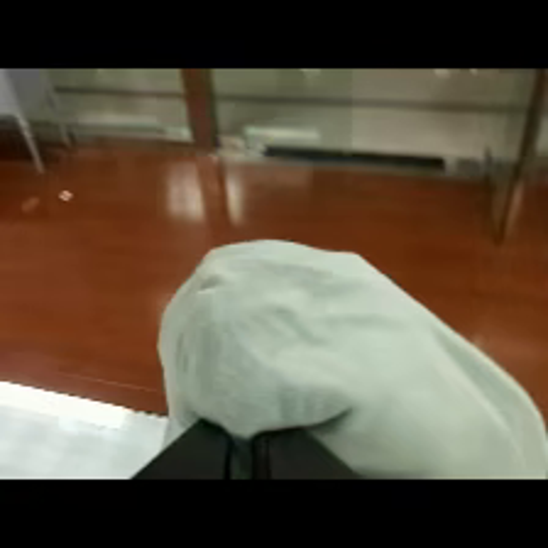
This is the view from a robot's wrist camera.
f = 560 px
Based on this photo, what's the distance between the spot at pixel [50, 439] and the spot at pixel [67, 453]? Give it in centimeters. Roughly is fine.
About 4 cm.
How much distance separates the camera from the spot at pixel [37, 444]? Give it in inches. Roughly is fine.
About 32 in.
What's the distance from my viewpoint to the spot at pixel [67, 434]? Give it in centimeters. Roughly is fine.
About 82 cm.
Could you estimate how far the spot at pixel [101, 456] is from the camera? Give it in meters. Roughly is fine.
About 0.79 m.
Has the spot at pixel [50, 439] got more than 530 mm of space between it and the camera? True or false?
True.
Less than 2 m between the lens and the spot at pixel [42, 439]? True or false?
True.
